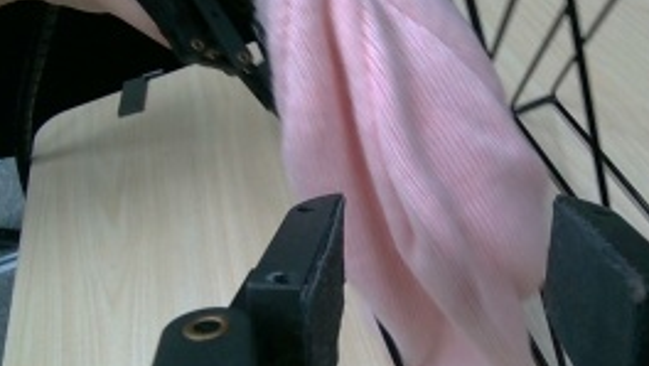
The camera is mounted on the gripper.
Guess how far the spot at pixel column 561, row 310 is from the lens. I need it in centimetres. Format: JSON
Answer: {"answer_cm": 9.1}
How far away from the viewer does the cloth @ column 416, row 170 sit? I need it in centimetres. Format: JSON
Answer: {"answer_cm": 13.7}
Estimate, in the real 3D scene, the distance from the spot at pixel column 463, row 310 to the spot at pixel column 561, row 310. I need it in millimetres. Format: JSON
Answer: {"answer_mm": 65}
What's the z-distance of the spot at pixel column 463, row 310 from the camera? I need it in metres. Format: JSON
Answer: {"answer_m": 0.154}
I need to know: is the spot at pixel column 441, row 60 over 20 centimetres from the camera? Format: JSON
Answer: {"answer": false}
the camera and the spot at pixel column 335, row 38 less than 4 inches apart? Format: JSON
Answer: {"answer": false}
